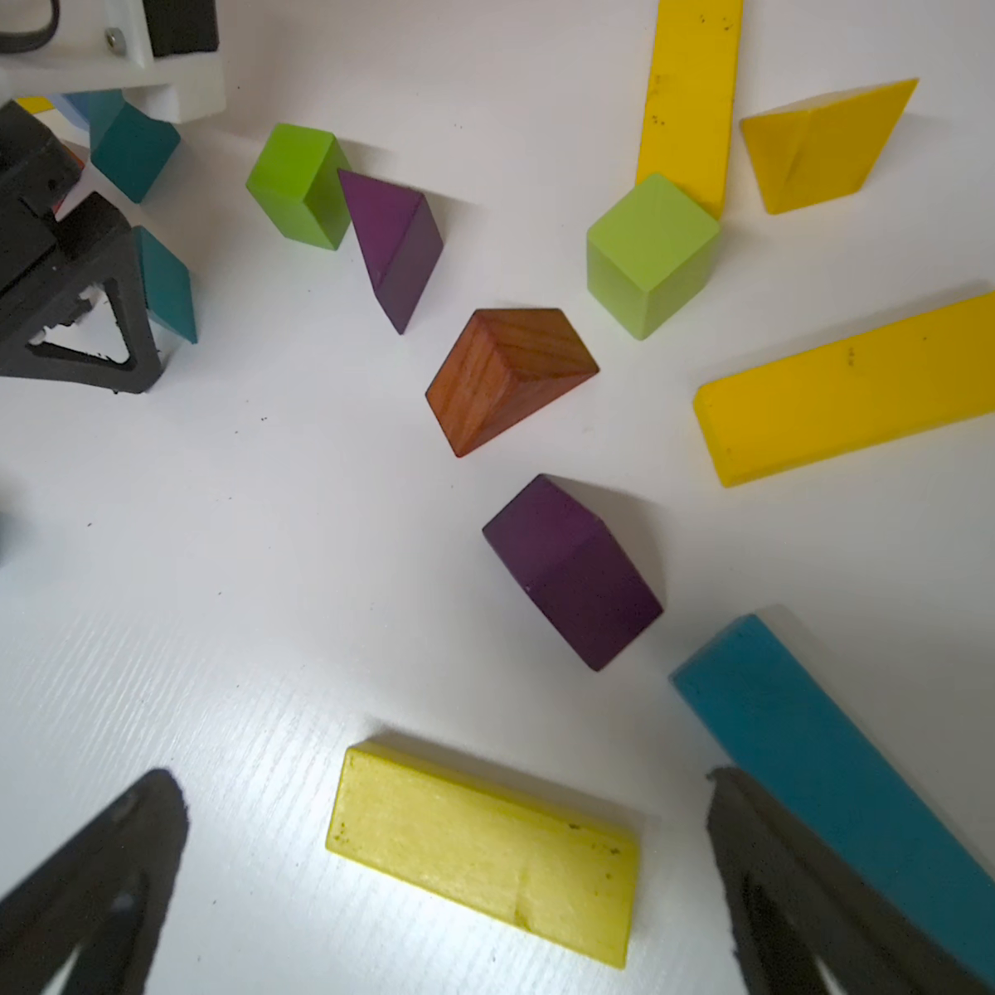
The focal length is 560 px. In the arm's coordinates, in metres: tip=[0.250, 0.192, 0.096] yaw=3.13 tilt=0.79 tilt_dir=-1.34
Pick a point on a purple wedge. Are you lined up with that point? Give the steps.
Purple wedge: at (571, 569)
Going straight down, the gripper lands at: (505, 741)
Gap right in the picture ~ 0.023 m
Gap up in the picture ~ 0.046 m
Picture right, in the arm's axes = (cos(yaw), sin(yaw)) = (cos(3.13), sin(3.13)) = (-1.000, 0.012)
Picture up, in the arm's axes = (-sin(yaw), cos(yaw)) = (-0.012, -1.000)
Move = gap right * picture right + gap up * picture up = 0.023 * (-1.000, 0.012) + 0.046 * (-0.012, -1.000) = (-0.024, -0.046) m
New position = tip + move = (0.250, 0.192) + (-0.024, -0.046) = (0.226, 0.146) m
Length of the move = sqrt((-0.024)**2 + (-0.046)**2) = 0.052 m
Lined up (within 0.02 m)? 0.052 >= 0.02, so no
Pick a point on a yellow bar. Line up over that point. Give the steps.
Yellow bar: at (479, 854)
Going straight down, the gripper lands at: (505, 741)
Gap right in the picture ~ -0.007 m
Gap up in the picture ~ -0.027 m
Picture right, in the arm's axes = (cos(yaw), sin(yaw)) = (cos(3.13), sin(3.13)) = (-1.000, 0.012)
Picture up, in the arm's axes = (-sin(yaw), cos(yaw)) = (-0.012, -1.000)
Move = gap right * picture right + gap up * picture up = -0.007 * (-1.000, 0.012) + (-0.027) * (-0.012, -1.000) = (0.007, 0.027) m
New position = tip + move = (0.250, 0.192) + (0.007, 0.027) = (0.257, 0.219) m
Length of the move = sqrt(0.007**2 + 0.027**2) = 0.028 m
Lined up before moving (within 0.02 m)? 0.028 >= 0.02, so no
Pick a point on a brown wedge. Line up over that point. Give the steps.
Brown wedge: at (504, 376)
Going straight down, the gripper lands at: (505, 741)
Gap right in the picture ~ 0.007 m
Gap up in the picture ~ 0.104 m
Picture right, in the arm's axes = (cos(yaw), sin(yaw)) = (cos(3.13), sin(3.13)) = (-1.000, 0.012)
Picture up, in the arm's axes = (-sin(yaw), cos(yaw)) = (-0.012, -1.000)
Move = gap right * picture right + gap up * picture up = 0.007 * (-1.000, 0.012) + 0.104 * (-0.012, -1.000) = (-0.008, -0.104) m
New position = tip + move = (0.250, 0.192) + (-0.008, -0.104) = (0.242, 0.088) m
Length of the move = sqrt((-0.008)**2 + (-0.104)**2) = 0.104 m
Lined up before moving (within 0.02 m)? 0.104 >= 0.02, so no
